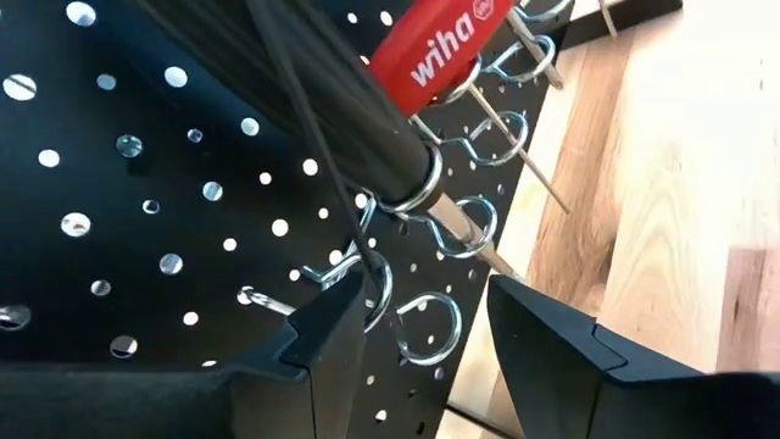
The red Wiha handle located at (x=427, y=61) lies ahead of the gripper tips, along the gripper axis, by 0.04 meters.
